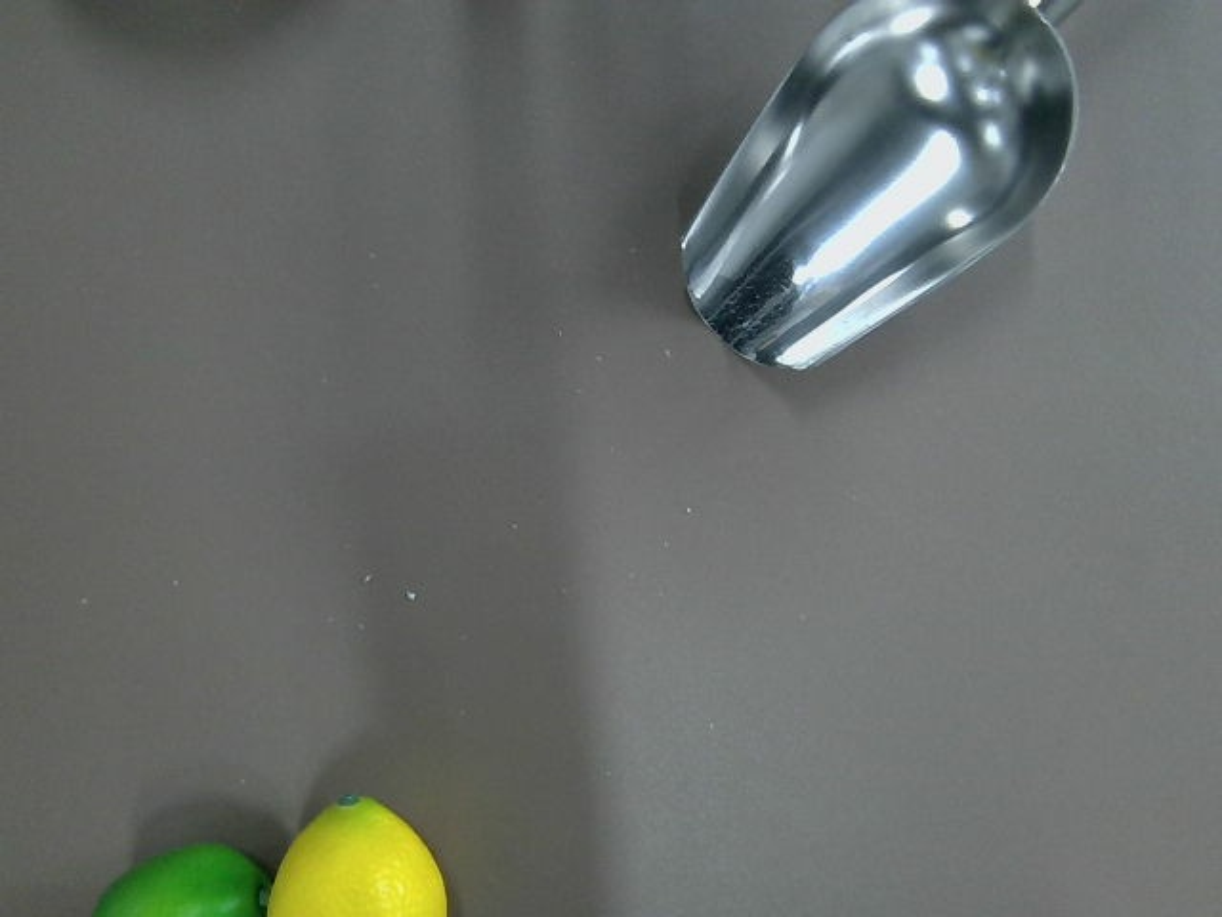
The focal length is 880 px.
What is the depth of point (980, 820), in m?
0.350
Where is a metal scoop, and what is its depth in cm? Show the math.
Pixel: (913, 138)
Opposite edges: (783, 82), (996, 243)
Apparent span = sqrt((996 - 783)^2 + (243 - 82)^2) = 267 px
Physical span ≈ 9.5 cm
Depth = focal length * physical span / apparent span = 880 * 9.5 / 267 = 31.3 cm
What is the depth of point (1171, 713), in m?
0.342
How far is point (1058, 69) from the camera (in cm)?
29.2
